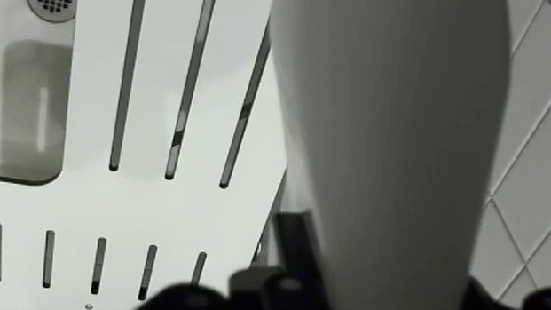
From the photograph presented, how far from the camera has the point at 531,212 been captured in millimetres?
500

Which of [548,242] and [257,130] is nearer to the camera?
[548,242]

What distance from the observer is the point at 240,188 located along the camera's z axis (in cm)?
103.3

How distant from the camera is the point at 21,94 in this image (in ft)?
4.703

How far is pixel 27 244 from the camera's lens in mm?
1069

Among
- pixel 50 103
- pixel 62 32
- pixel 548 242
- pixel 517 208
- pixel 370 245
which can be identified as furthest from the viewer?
pixel 50 103

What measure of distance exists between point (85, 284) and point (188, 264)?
0.636ft

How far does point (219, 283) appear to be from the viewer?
1.159 m

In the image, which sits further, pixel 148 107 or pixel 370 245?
pixel 148 107

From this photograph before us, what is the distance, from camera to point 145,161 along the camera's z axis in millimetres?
986

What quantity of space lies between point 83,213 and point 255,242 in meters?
0.291

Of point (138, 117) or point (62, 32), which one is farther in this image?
point (62, 32)

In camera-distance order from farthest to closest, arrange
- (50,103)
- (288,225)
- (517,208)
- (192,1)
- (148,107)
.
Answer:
(50,103), (148,107), (192,1), (517,208), (288,225)

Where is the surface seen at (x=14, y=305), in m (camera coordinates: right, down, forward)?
(-0.482, 0.277, 1.155)

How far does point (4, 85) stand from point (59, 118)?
13.8 centimetres

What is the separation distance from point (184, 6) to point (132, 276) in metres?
0.519

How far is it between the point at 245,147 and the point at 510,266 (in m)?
0.534

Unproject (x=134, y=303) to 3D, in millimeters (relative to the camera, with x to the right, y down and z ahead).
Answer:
(-262, 275, 1178)

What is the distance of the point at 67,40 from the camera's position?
136.8 cm

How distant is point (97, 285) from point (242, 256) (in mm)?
271

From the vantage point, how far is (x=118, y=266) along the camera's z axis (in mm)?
1117

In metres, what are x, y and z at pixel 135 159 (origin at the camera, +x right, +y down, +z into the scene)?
(-0.215, 0.007, 0.982)

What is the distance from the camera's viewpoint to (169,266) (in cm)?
112.6
